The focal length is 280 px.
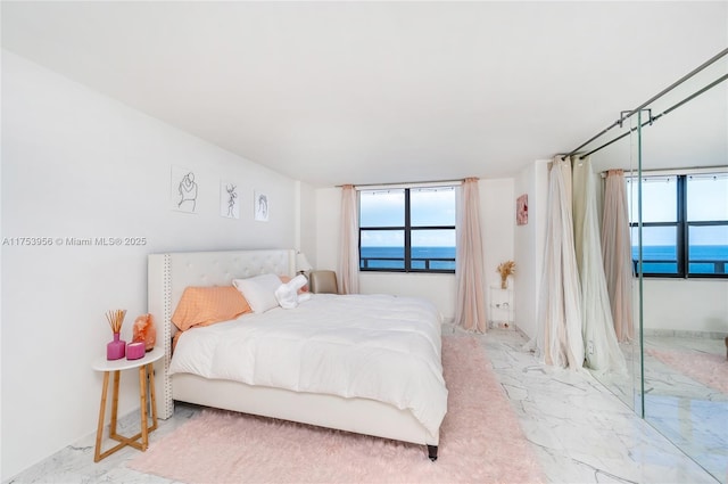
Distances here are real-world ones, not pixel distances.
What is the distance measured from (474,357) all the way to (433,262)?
189 centimetres

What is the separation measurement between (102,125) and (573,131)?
381 cm

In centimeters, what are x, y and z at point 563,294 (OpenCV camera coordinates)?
(214, 56, 304)

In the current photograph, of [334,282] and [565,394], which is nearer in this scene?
[565,394]

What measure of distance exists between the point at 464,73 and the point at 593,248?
2.29 m

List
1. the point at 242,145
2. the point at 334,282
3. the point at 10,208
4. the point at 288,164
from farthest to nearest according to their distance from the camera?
the point at 334,282 > the point at 288,164 > the point at 242,145 > the point at 10,208

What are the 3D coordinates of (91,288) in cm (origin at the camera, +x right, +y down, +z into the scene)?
(-184, 31, 191)

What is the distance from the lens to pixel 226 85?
1838 mm

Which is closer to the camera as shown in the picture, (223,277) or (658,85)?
(658,85)

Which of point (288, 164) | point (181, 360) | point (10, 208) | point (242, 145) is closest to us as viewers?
point (10, 208)

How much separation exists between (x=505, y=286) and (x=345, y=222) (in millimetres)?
2775

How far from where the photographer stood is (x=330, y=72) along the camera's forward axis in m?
1.69

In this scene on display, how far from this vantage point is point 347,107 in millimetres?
2133

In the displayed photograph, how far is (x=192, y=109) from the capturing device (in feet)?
7.15

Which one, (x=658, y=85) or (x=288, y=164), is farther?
(x=288, y=164)

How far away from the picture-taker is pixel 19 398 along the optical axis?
158 centimetres

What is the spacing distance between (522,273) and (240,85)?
13.4 feet

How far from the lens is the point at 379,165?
3725 mm

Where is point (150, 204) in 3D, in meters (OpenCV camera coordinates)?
(-1.74, -0.31, 2.31)

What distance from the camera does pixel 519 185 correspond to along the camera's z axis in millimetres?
4184

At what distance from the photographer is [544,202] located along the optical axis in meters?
3.47

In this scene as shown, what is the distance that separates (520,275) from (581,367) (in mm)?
1518

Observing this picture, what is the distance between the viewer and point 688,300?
2.22 meters
